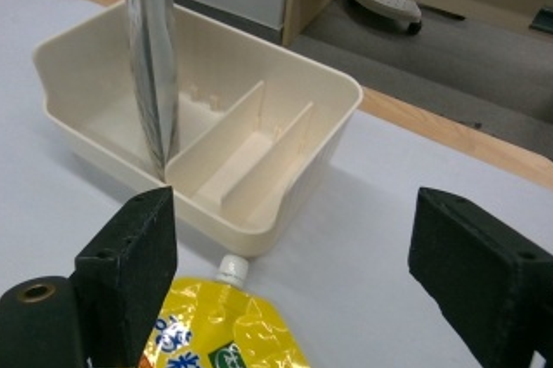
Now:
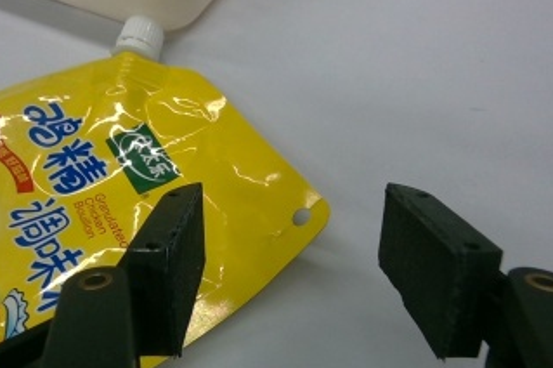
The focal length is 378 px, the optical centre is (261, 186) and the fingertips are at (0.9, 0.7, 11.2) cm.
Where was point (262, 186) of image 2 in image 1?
out of view
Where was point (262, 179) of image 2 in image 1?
out of view
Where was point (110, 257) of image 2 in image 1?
out of view
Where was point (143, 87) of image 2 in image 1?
[233, 313]
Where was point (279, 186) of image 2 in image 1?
out of view
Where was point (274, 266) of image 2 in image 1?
out of view
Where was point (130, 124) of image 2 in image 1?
[224, 341]
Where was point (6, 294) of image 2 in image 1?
out of view
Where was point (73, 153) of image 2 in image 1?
[186, 362]
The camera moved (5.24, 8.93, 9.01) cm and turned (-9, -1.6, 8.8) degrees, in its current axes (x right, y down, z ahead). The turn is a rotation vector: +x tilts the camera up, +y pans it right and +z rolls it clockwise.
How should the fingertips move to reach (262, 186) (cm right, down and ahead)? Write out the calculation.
Same point in image 1: out of view, so can't triangulate
Estimated depth ≈ 14.2 cm
Right of the camera = (x - centre x) * depth / focal length = (262 - 261) * 14.2 / 378 = 0.0 cm
Down from the camera = (y - centre y) * depth / focal length = (186 - 186) * 14.2 / 378 = 0.0 cm
From the fingertips = (right, down, depth) - fingertips = (0.0, 0.0, 14.2) - (0.9, 0.7, 11.2) = (-0.9, -0.7, 3.0) cm
Between the fingers? no
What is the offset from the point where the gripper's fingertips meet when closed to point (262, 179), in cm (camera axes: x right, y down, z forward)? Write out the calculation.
Same point in image 1: out of view, so can't triangulate
Estimated depth ≈ 14.3 cm
Right of the camera = (x - centre x) * depth / focal length = (262 - 261) * 14.3 / 378 = 0.0 cm
Down from the camera = (y - centre y) * depth / focal length = (179 - 186) * 14.3 / 378 = -0.3 cm
From the fingertips = (right, down, depth) - fingertips = (0.0, -0.3, 14.3) - (0.9, 0.7, 11.2) = (-0.9, -1.0, 3.1) cm
Between the fingers? no
